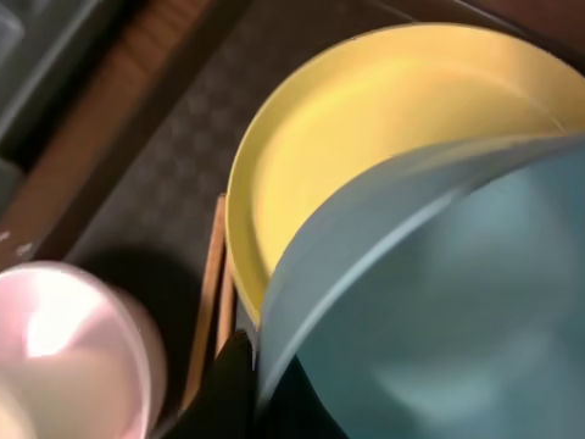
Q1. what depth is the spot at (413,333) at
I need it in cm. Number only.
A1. 14.2

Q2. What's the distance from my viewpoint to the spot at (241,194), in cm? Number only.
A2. 21.1

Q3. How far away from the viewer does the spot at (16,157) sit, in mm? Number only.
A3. 237

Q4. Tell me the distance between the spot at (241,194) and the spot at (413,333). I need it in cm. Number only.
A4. 11.1

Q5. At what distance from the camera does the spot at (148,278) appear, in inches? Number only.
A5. 8.7

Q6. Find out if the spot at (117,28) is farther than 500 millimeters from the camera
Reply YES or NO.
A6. NO

